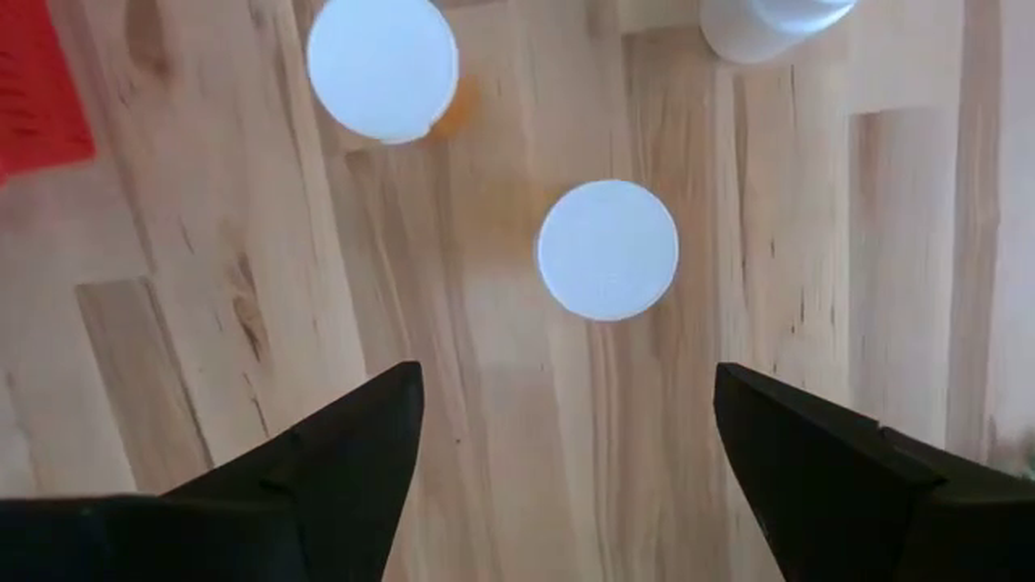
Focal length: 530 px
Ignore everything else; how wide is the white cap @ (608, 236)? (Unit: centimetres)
4.4 cm
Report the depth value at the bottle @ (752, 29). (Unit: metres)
0.173 m
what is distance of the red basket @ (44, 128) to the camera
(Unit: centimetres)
20.1 cm
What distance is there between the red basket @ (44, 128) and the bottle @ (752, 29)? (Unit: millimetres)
265 mm
